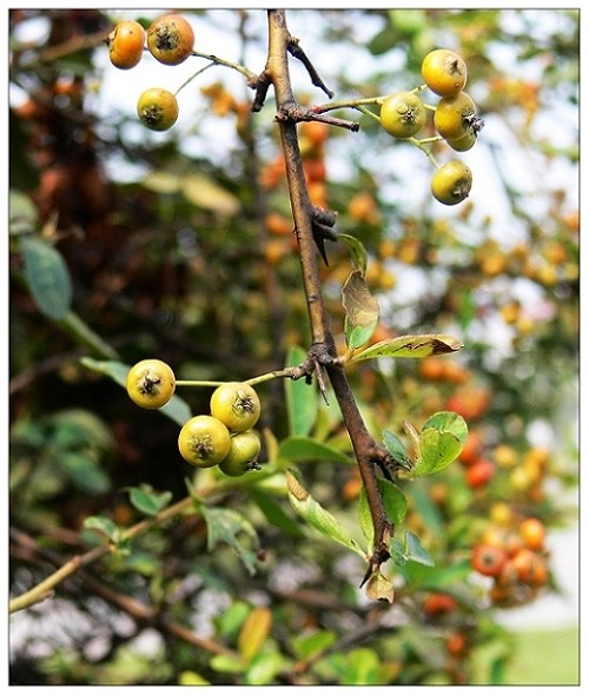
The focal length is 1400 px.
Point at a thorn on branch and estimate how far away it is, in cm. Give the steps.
Position in the image: (311, 114)
Endpoints: (280, 110), (359, 126)
Size in the image = √((359 - 280)² + (126 - 110)²) = 81 px
True size ≈ 1.1 cm
Distance = focal length · true size / size in the image = 1400 · 1.1 / 81 = 19.0 cm
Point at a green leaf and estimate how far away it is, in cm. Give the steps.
Position in the image: (410, 346)
Endpoints: (352, 357), (461, 342)
Size in the image = √((461 - 352)² + (357 - 342)²) = 110 px
True size ≈ 1.6 cm
Distance = focal length · true size / size in the image = 1400 · 1.6 / 110 = 20.4 cm
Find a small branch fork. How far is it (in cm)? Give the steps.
Position in the image: (309, 264)
Endpoints: (271, 10), (379, 566)
Size in the image = √((379 - 271)² + (566 - 10)²) = 566 px
True size ≈ 8.0 cm
Distance = focal length · true size / size in the image = 1400 · 8.0 / 566 = 19.8 cm
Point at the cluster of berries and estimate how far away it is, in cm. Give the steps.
Position in the image: (444, 119)
Endpoints: (428, 53), (454, 204)
Size in the image = √((454 - 428)² + (204 - 53)²) = 153 px
True size ≈ 2.3 cm
Distance = focal length · true size / size in the image = 1400 · 2.3 / 153 = 21.0 cm
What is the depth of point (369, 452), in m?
0.200
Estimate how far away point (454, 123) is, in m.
0.210
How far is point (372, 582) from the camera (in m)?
0.204
